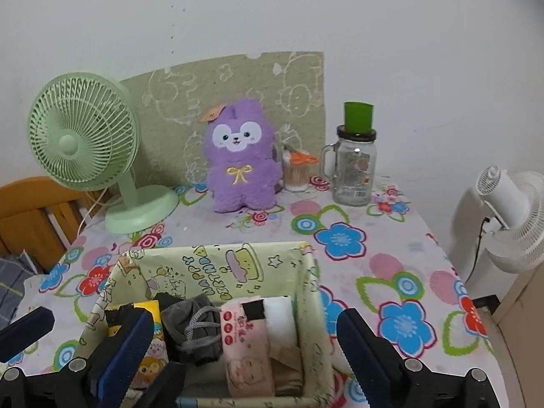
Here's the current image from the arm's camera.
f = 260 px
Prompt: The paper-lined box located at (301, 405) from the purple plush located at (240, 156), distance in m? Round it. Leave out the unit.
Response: 0.39

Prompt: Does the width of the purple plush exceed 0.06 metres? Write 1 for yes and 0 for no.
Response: 1

